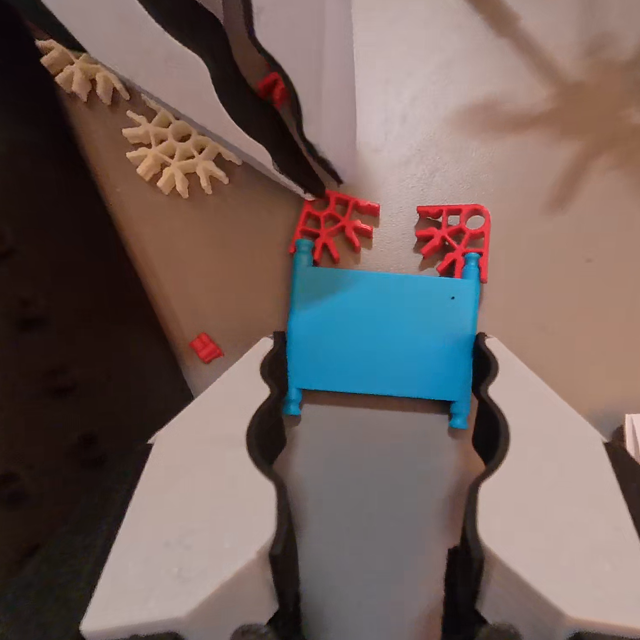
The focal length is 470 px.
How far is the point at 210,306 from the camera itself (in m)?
0.164

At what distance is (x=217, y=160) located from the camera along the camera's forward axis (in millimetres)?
174

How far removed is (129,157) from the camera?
17.1cm

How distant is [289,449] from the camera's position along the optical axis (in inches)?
5.94

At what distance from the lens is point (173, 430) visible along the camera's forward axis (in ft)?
0.313

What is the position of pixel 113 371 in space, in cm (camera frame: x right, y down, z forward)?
(-5.8, 1.7, 14.5)

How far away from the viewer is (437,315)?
14.6cm

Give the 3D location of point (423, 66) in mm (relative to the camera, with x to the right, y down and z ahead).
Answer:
(38, -85, 173)

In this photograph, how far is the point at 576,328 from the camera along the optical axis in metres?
0.148

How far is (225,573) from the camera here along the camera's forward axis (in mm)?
64

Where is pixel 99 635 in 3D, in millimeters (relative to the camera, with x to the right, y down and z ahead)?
(-27, 40, 59)

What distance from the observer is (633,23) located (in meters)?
0.168
